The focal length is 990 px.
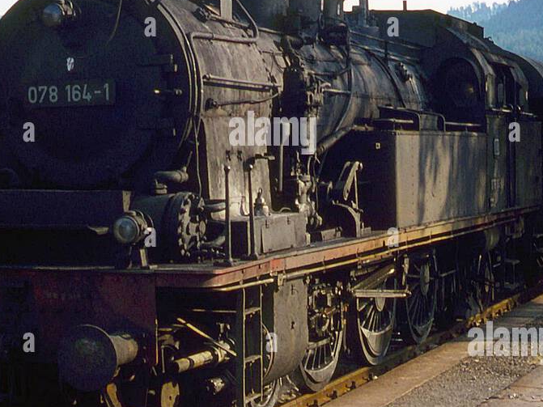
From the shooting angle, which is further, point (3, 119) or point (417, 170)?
point (417, 170)

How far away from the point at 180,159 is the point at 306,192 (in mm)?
1618

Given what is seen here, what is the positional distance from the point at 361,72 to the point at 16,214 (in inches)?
167

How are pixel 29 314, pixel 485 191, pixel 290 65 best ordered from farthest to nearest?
1. pixel 485 191
2. pixel 290 65
3. pixel 29 314

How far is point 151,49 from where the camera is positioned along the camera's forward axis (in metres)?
7.17

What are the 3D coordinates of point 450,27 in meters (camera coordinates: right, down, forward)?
(2.33, -2.30, 12.82)

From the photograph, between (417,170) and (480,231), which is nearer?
(417,170)

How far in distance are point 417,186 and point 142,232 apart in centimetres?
410

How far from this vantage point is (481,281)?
13085 millimetres

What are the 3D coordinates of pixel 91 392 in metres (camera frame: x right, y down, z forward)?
(-1.22, 1.28, 6.75)

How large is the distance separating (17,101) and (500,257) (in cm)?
818

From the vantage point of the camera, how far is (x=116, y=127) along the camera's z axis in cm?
729

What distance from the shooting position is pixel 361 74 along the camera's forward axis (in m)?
9.95

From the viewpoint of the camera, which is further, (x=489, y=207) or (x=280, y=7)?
(x=489, y=207)

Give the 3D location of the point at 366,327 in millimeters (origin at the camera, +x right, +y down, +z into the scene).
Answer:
(925, 1208, 9708)

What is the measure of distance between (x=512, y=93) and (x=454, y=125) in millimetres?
2670

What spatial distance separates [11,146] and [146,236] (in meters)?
1.82

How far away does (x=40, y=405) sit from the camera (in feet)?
22.8

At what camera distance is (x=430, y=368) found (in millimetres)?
10248

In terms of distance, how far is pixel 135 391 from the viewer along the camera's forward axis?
6569 mm

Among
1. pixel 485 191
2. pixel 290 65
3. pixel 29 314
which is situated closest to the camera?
pixel 29 314

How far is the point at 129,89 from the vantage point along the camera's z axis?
7235mm

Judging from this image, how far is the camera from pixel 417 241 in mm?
9923
